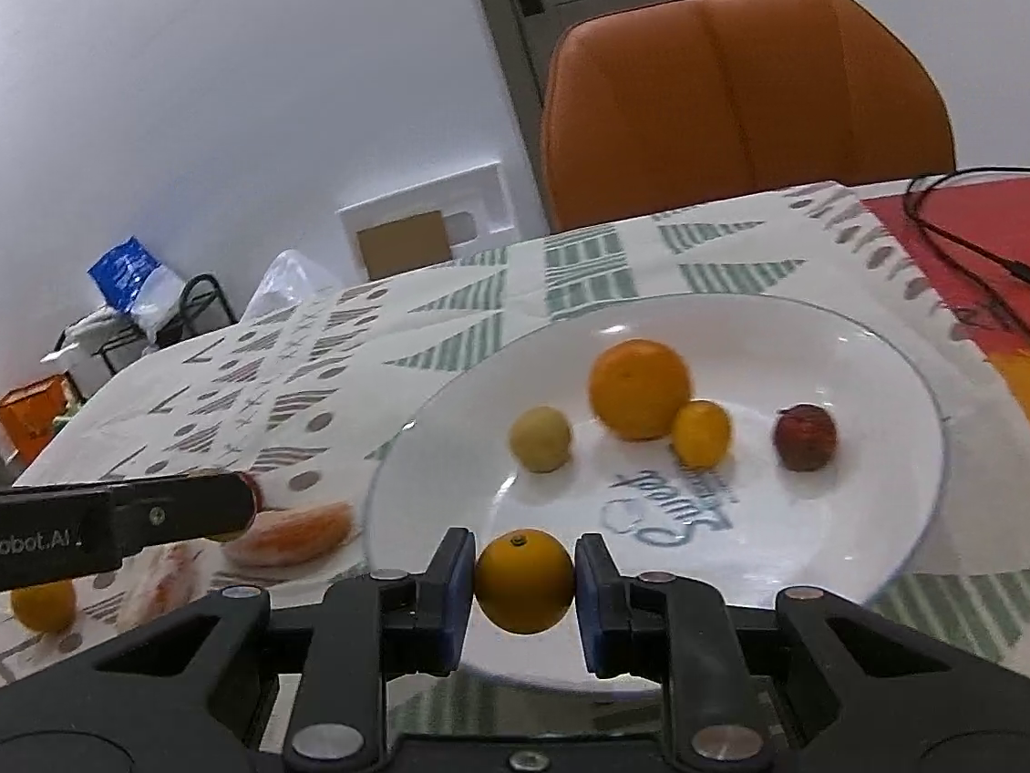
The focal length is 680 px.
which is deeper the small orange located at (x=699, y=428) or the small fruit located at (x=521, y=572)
the small orange
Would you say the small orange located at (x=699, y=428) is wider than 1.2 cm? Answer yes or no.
yes
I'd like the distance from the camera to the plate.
22.5 cm
